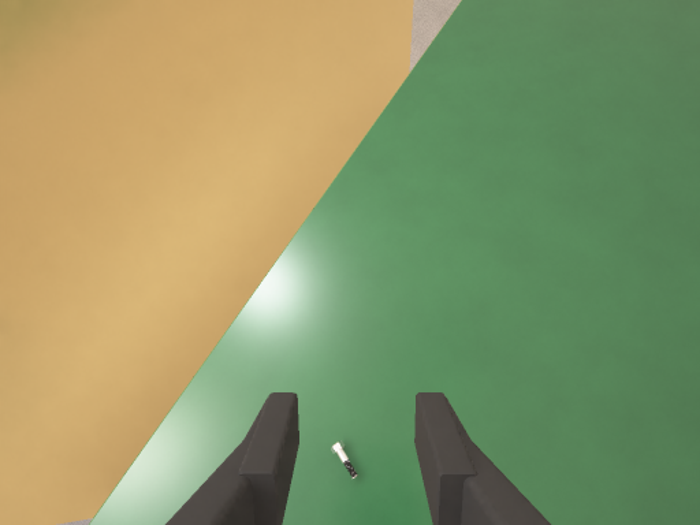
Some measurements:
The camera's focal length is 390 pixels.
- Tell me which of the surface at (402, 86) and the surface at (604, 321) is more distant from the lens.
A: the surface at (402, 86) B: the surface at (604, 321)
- A: the surface at (402, 86)
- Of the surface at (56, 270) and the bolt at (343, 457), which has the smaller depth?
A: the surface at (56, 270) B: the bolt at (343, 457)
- B: the bolt at (343, 457)
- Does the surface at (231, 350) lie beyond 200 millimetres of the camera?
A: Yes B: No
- A: Yes
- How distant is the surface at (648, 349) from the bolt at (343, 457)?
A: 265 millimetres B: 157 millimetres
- A: 265 millimetres
